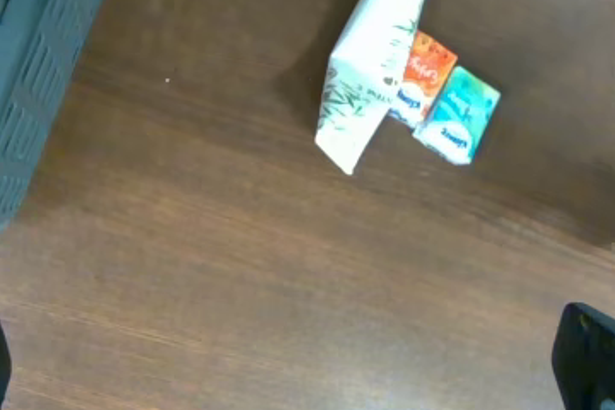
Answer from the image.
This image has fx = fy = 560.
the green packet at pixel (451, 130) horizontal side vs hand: Right
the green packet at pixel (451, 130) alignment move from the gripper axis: Right 5.7 inches, then down 5.2 inches
